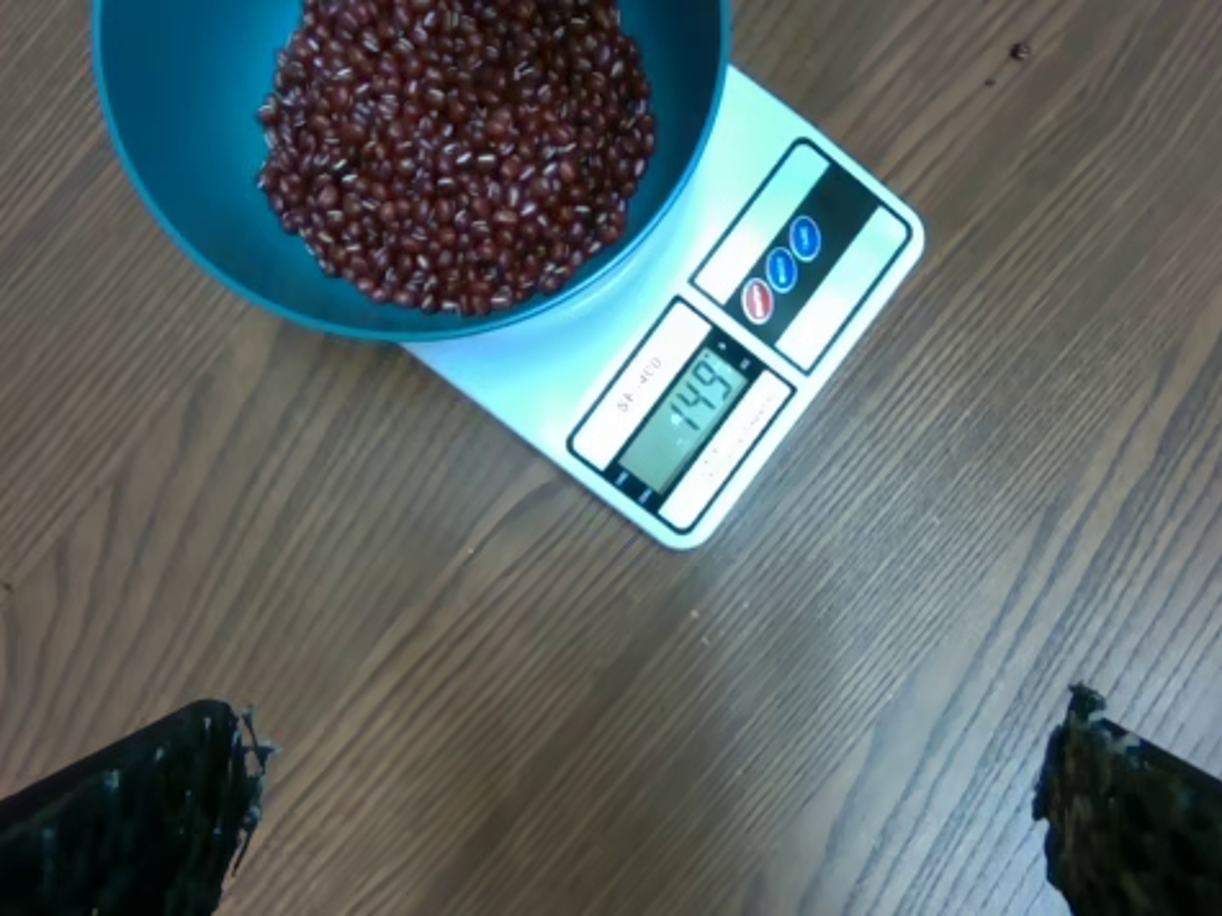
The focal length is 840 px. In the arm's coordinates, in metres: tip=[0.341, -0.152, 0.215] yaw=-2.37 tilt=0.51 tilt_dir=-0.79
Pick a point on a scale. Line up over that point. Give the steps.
Scale: pixel (847, 217)
Spot straight below the gripper: (657, 575)
Error right in the image ≈ 0.067 m
Error up in the image ≈ 0.132 m
Image right, in the arm's axes = (cos(yaw), sin(yaw)) = (cos(-2.37), sin(-2.37)) = (-0.717, -0.697)
Image up, in the arm's axes = (-sin(yaw), cos(yaw)) = (0.697, -0.717)
Move = error right × image right + error up × image up = 0.067 × (-0.717, -0.697) + 0.132 × (0.697, -0.717) = (0.044, -0.141) m
Target = tip + move = (0.341, -0.152) + (0.044, -0.141) = (0.385, -0.293) m
Distance to move = √(0.044² + (-0.141)²) = 0.148 m
Lined up already (within 0.02 m)? 0.148 ≥ 0.02, so no
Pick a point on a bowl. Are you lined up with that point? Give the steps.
Bowl: pixel (178, 225)
Spot straight below the gripper: (657, 575)
Error right in the image ≈ -0.127 m
Error up in the image ≈ 0.098 m
Image right, in the arm's axes = (cos(yaw), sin(yaw)) = (cos(-2.37), sin(-2.37)) = (-0.717, -0.697)
Image up, in the arm's axes = (-sin(yaw), cos(yaw)) = (0.697, -0.717)
Move = error right × image right + error up × image up = -0.127 × (-0.717, -0.697) + 0.098 × (0.697, -0.717) = (0.159, 0.018) m
Target = tip + move = (0.341, -0.152) + (0.159, 0.018) = (0.500, -0.134) m
Distance to move = √(0.159² + 0.018²) = 0.160 m
Lined up (within 0.02 m)? 0.160 ≥ 0.02, so no
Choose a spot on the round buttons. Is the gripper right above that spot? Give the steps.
Round buttons: pixel (783, 266)
Spot straight below the gripper: (657, 575)
Error right in the image ≈ 0.044 m
Error up in the image ≈ 0.112 m
Image right, in the arm's axes = (cos(yaw), sin(yaw)) = (cos(-2.37), sin(-2.37)) = (-0.717, -0.697)
Image up, in the arm's axes = (-sin(yaw), cos(yaw)) = (0.697, -0.717)
Move = error right × image right + error up × image up = 0.044 × (-0.717, -0.697) + 0.112 × (0.697, -0.717) = (0.047, -0.111) m
Target = tip + move = (0.341, -0.152) + (0.047, -0.111) = (0.388, -0.263) m
Distance to move = √(0.047² + (-0.111)²) = 0.121 m
Lined up (within 0.02 m)? 0.121 ≥ 0.02, so no
